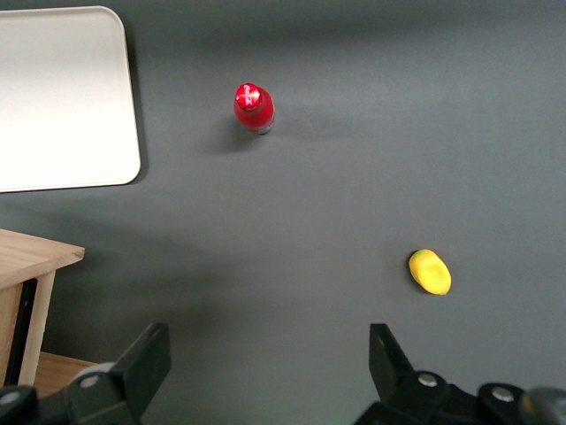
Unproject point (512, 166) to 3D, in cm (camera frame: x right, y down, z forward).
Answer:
(37.9, -7.7, 56.8)

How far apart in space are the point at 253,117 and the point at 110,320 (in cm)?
43.3

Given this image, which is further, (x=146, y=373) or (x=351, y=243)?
(x=351, y=243)

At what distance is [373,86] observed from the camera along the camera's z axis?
1.793 feet

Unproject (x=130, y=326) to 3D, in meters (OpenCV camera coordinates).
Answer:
(-0.271, 0.196, 0.586)

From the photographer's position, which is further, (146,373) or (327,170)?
(327,170)

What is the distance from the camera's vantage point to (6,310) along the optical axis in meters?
0.335

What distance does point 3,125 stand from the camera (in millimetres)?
540

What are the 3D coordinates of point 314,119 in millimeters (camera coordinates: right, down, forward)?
(44, -152, 550)

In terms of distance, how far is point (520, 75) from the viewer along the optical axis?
55.1 centimetres

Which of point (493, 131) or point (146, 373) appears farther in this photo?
point (493, 131)

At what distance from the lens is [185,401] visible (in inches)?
23.75

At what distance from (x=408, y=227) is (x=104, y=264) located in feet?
1.693

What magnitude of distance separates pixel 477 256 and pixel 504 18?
0.388m

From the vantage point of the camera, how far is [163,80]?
1.766 feet

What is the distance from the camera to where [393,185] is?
56.6cm

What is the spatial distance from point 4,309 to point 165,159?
0.297 meters

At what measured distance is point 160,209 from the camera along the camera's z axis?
56.4 cm

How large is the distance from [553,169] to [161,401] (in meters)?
0.788

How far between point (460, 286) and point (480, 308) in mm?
56

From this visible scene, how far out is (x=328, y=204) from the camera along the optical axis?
567 mm
